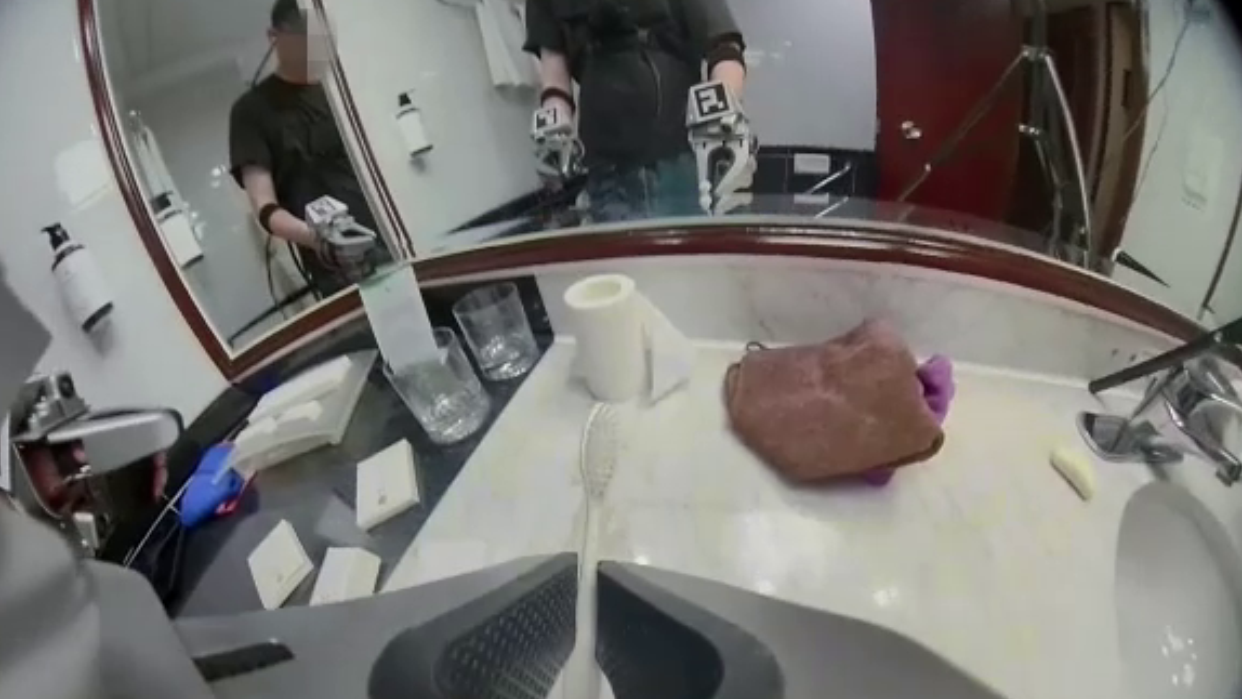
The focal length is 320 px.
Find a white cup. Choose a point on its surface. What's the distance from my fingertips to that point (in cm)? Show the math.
Where the fingertips would meet: at (569, 543), depth: about 10.7 cm
White cup: at (602, 334), depth: about 27.2 cm
Ahead = object depth - fingertip depth = 27.2 - 10.7 = 16.5 cm
Right of the fingertips: about 1.8 cm
Down from the fingertips: about -10.0 cm
Distance = sqrt(ahead^2 + right^2 + down^2) = sqrt(16.5^2 + 1.8^2 + (-10.0)^2) = 19.4 cm
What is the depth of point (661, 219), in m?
0.298
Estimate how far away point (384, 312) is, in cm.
40.6
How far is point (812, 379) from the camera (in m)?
0.243
